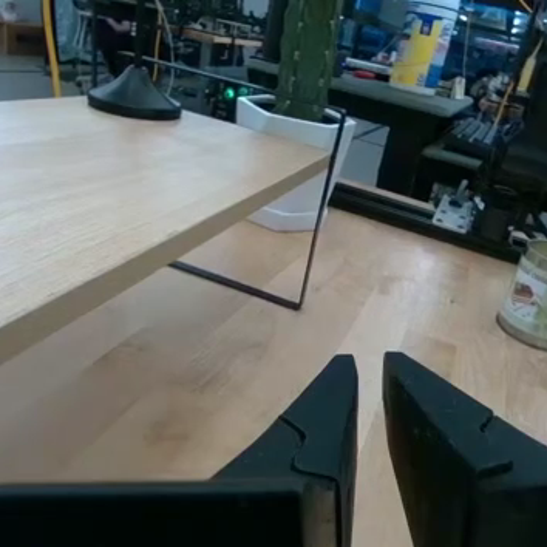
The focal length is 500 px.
1. Which way is the printed label seen at (536, 300), left or right of the gripper jaws? Answer in JSON.
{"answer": "right"}
2. What distance separates the printed label seen at (536, 300) from the camera? Use centimeters. Answer in JSON.
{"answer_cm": 47.9}
